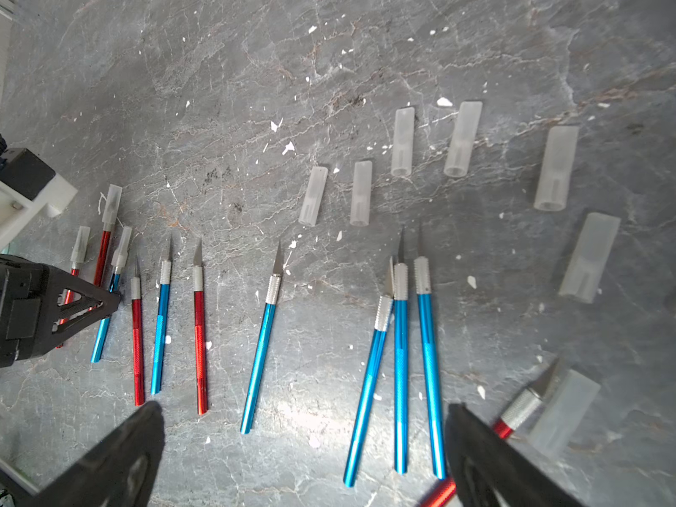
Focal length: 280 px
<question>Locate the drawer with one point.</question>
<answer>I can't find the drawer in this picture.</answer>
<question>Work out how far the point at (x=7, y=95) is from the camera's viewpoint. Reply in plain English.</question>
<answer>Roughly 0.427 metres from the viewpoint.</answer>
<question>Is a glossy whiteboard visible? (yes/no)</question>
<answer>No.</answer>
<question>Which of the two, the point at (x=526, y=301) or the point at (x=7, y=45), is further from the camera? Reply in plain English.</question>
<answer>The point at (x=7, y=45), by depth.</answer>
